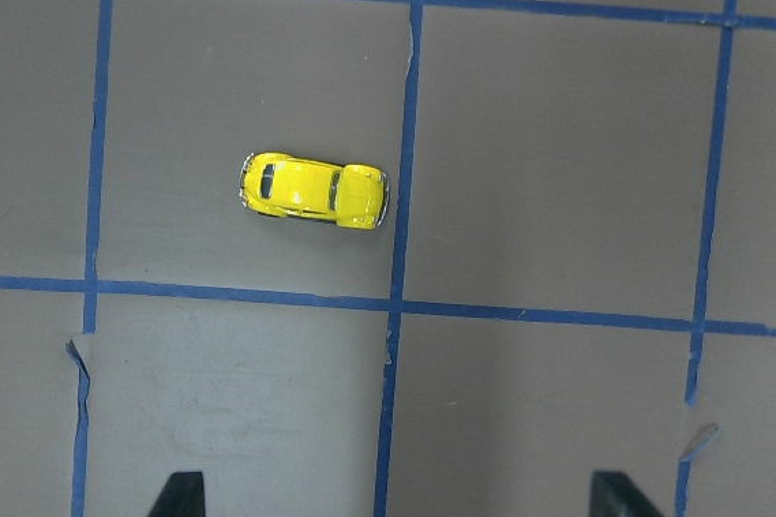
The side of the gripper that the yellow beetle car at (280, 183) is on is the left.
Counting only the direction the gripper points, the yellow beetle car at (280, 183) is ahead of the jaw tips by 32.4 centimetres.
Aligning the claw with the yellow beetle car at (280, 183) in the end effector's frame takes 6.0 centimetres left and 8.1 centimetres up.
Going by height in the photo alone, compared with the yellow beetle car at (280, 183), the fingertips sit lower.
